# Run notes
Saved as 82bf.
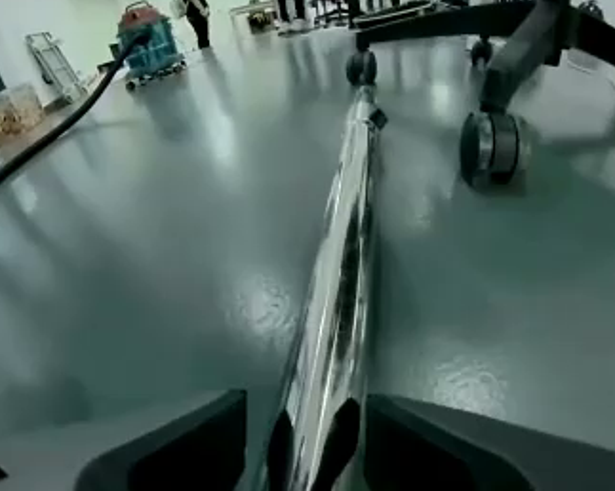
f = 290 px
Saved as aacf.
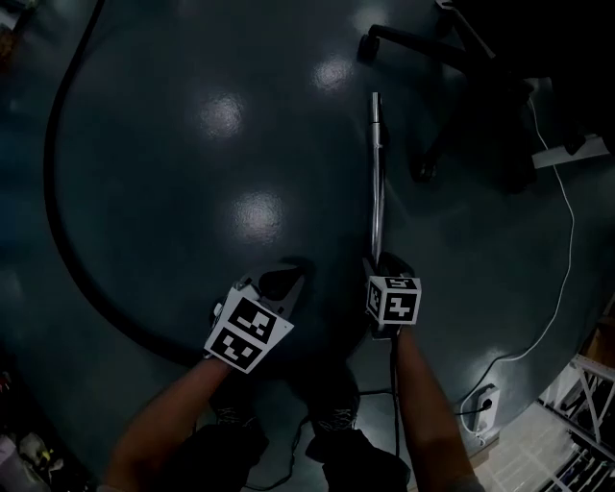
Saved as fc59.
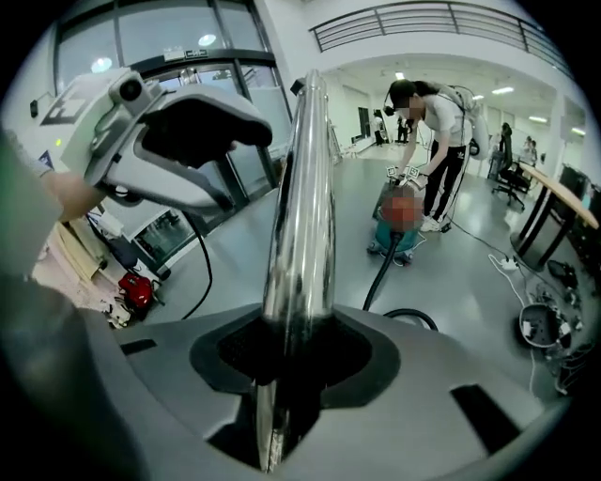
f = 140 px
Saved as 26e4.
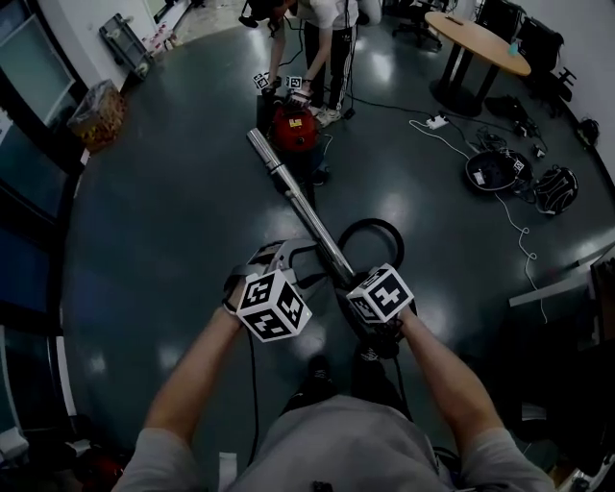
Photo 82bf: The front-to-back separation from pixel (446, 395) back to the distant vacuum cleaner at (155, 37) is 1184 millimeters.
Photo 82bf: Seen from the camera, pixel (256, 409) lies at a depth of 133 millimeters.
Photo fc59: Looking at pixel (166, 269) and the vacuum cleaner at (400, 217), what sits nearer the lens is the vacuum cleaner at (400, 217).
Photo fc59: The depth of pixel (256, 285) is 1156 millimeters.
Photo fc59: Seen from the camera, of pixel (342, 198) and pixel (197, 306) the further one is pixel (342, 198).
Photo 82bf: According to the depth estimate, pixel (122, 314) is 191 millimeters from the camera.
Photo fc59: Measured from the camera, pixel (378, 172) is 2396 millimeters away.
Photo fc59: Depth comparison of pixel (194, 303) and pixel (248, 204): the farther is pixel (248, 204).
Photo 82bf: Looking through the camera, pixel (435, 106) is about 408 millimeters away.
